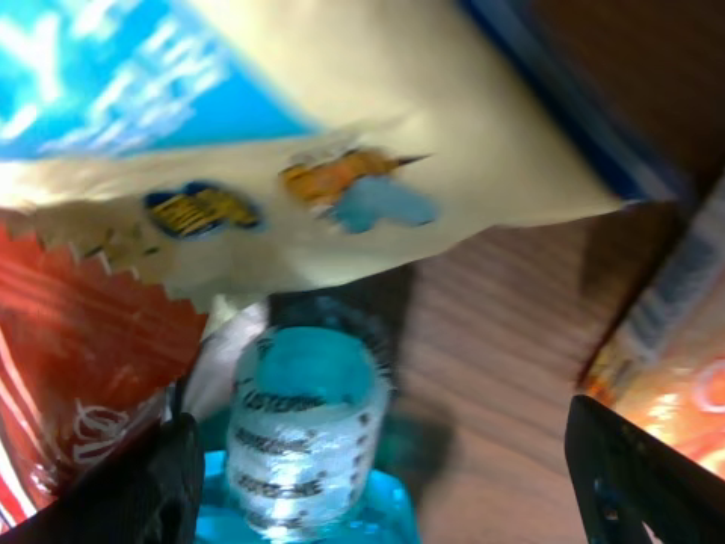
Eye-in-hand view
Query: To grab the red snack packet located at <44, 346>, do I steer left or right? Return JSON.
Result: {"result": "left"}
